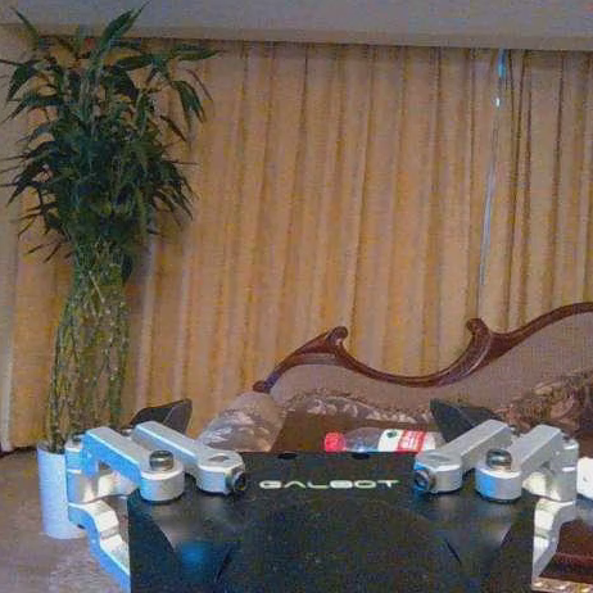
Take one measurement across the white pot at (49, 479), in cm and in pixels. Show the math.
Actual span ≈ 38.2 cm
Opposite edges: (40, 443), (65, 538)
Span in pixels = √((65 - 40)² + (538 - 443)²) = 98 px
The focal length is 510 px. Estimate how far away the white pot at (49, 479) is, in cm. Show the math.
Depth = focal length × actual span / span in pixels = 510 × 38.2 / 98 = 198.8 cm
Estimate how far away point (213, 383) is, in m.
2.72
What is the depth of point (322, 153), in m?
2.65
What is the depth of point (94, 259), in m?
2.04
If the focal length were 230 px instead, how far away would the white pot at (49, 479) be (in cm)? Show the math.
Depth = focal length × actual span / span in pixels = 230 × 38.2 / 98 = 89.7 cm
